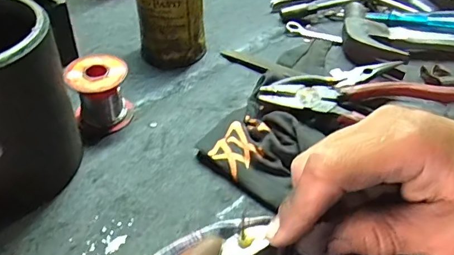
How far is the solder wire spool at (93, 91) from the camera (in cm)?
40.3
